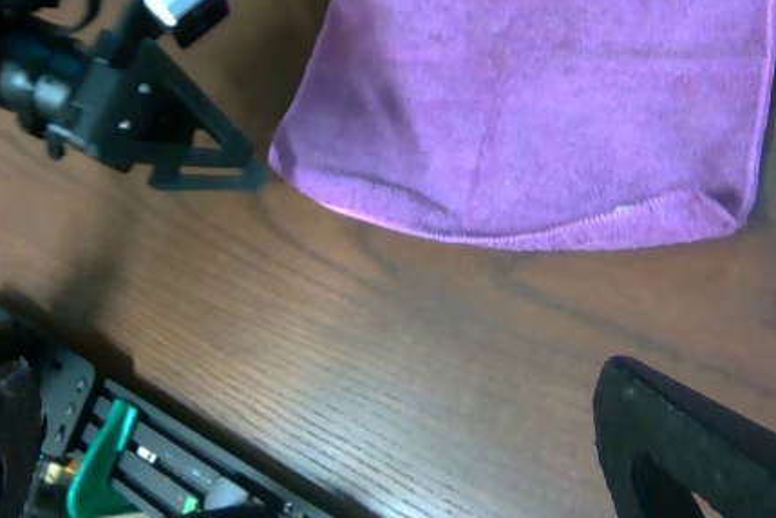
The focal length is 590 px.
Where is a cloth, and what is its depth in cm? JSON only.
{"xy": [529, 111], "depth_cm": 36.6}
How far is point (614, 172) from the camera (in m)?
0.329
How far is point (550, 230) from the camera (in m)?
0.333
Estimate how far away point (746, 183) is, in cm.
29.7
